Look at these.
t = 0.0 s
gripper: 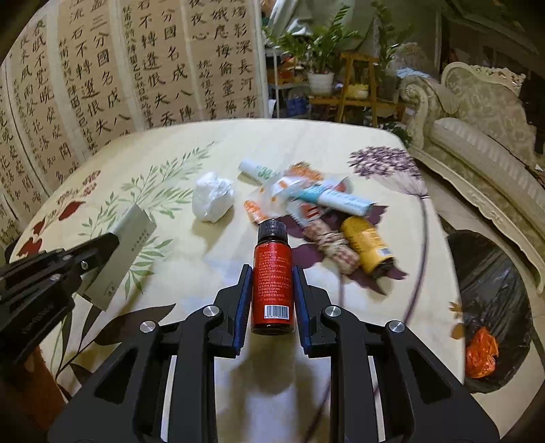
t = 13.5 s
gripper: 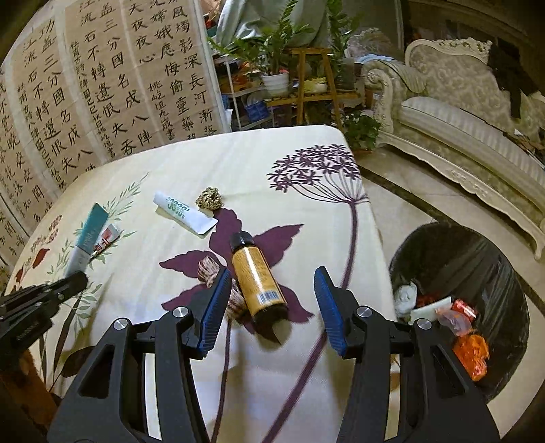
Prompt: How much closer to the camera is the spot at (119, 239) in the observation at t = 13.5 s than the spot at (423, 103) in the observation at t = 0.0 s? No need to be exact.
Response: 0.78 m

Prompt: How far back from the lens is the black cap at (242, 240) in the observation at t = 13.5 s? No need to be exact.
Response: 0.15 m

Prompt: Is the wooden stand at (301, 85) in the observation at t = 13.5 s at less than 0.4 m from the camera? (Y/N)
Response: N

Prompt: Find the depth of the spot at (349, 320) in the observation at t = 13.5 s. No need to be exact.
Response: 0.07 m

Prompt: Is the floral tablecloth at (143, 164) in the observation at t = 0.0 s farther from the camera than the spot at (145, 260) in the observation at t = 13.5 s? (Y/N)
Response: Y

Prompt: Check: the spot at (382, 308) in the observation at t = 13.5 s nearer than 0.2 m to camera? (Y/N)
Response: Y

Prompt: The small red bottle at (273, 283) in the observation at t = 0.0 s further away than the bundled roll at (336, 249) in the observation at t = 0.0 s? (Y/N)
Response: N

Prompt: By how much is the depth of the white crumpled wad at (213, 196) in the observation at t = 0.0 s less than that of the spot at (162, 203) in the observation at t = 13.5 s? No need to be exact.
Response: 0.03 m

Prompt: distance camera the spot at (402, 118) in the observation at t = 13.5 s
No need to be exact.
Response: 1.07 m

